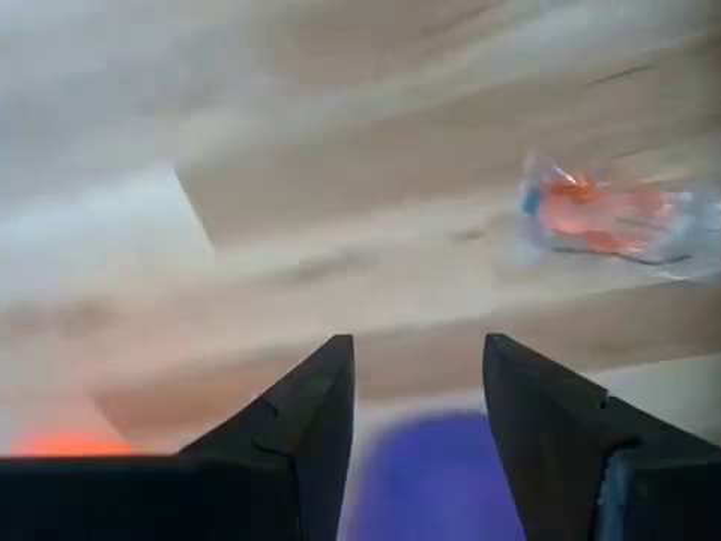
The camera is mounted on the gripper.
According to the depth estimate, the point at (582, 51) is 14.1 centimeters from the camera.
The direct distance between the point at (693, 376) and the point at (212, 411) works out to 22.9 centimeters.
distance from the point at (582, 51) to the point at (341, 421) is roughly 12.7 centimeters
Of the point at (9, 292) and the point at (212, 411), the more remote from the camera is the point at (212, 411).
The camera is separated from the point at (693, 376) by 21.3 centimeters.
